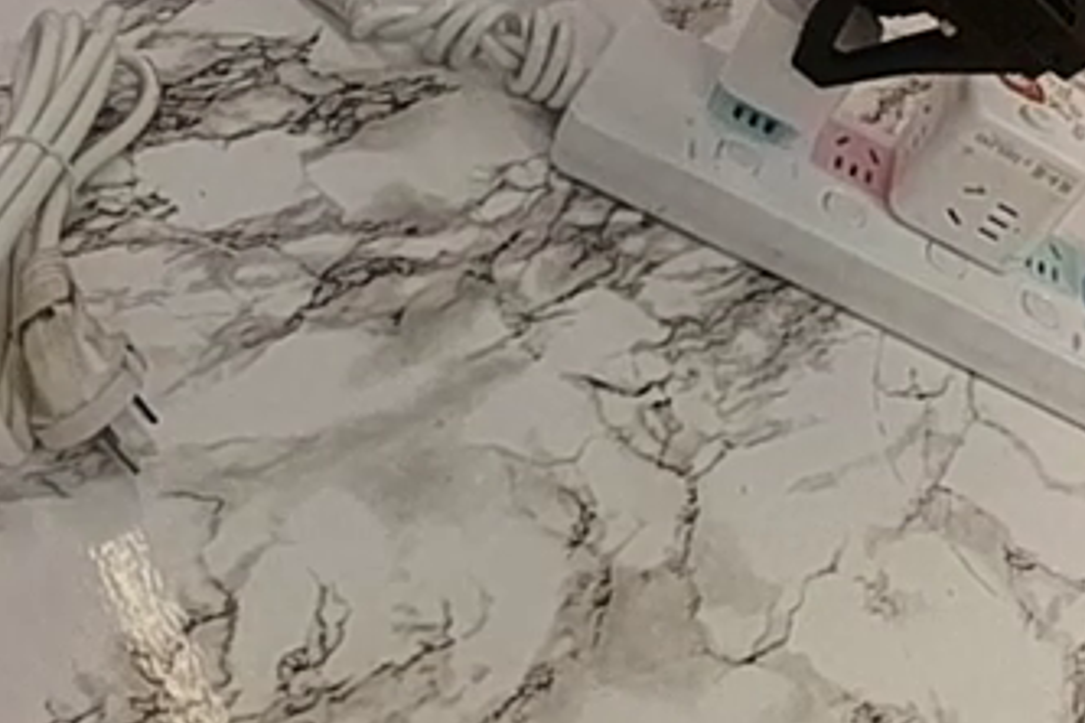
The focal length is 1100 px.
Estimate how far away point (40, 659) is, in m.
0.220
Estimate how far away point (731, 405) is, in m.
0.349
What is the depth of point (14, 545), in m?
0.235
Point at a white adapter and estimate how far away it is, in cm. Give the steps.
Pixel: (995, 154)
Endpoints: (916, 121), (1076, 201)
Span in the image = √((1076 − 916)² + (201 − 121)²) = 179 px
True span ≈ 6.3 cm
Depth = focal length × true span ÷ span in the image = 1100 × 6.3 ÷ 179 = 38.7 cm
